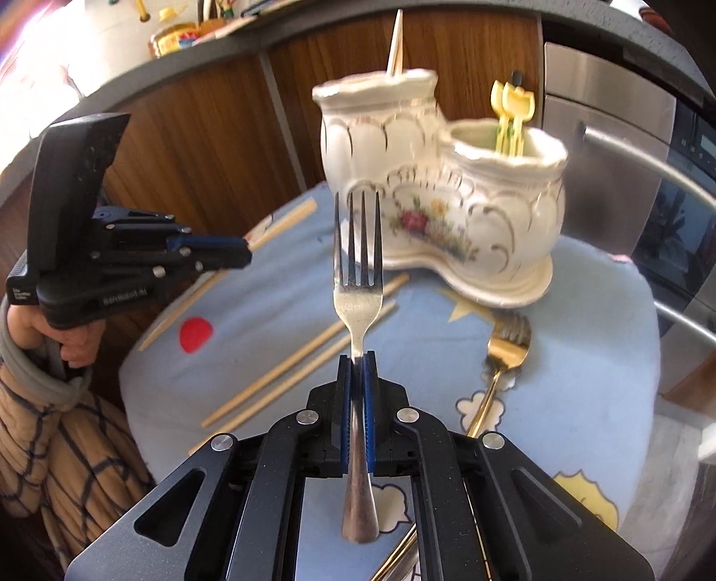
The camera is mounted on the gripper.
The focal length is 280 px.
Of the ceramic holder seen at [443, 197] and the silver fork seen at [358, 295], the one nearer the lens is the silver fork.
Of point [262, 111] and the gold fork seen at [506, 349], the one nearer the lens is the gold fork seen at [506, 349].
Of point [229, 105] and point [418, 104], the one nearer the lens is point [418, 104].
